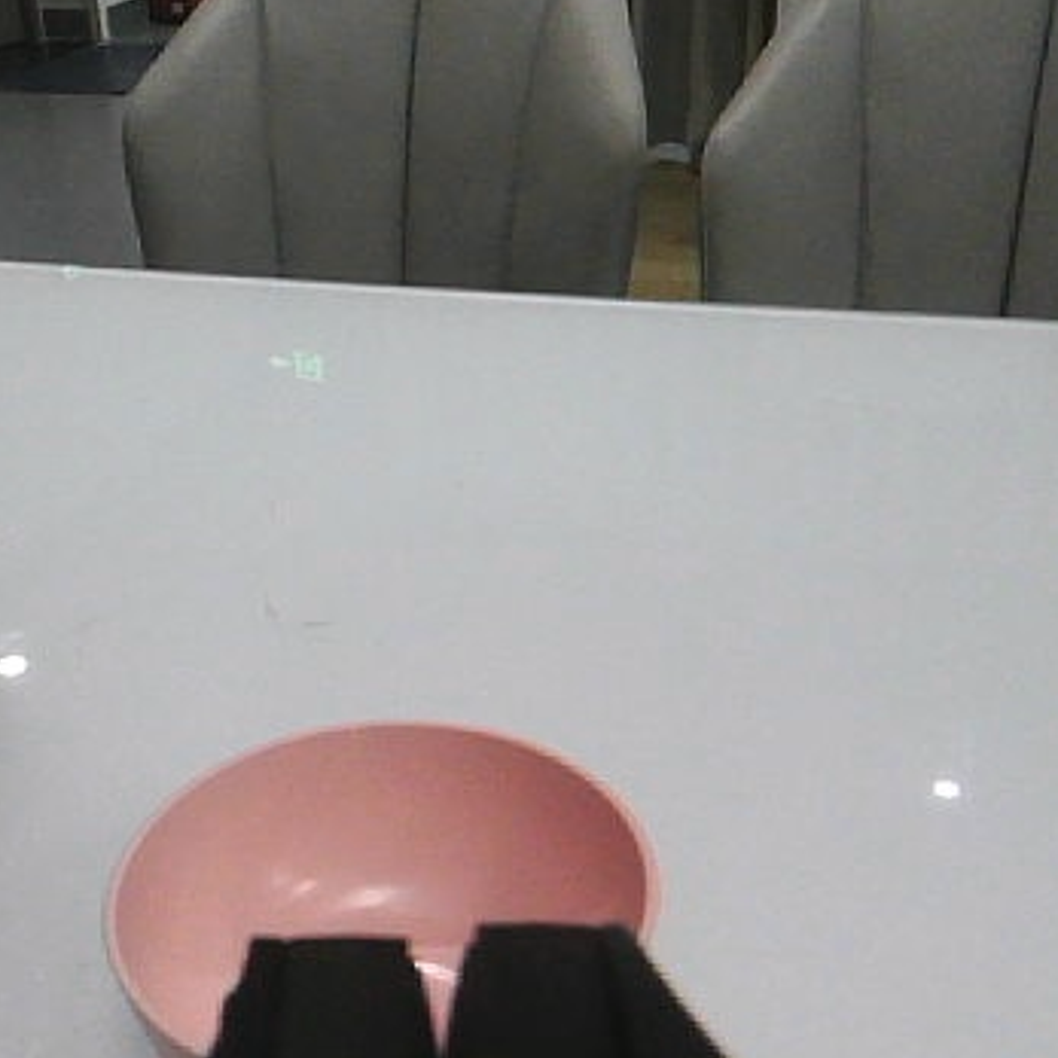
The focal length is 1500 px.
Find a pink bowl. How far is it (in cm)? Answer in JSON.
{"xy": [410, 830], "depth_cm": 42.5}
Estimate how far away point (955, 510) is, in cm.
64.9
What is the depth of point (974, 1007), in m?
0.401
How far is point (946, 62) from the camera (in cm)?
116.4
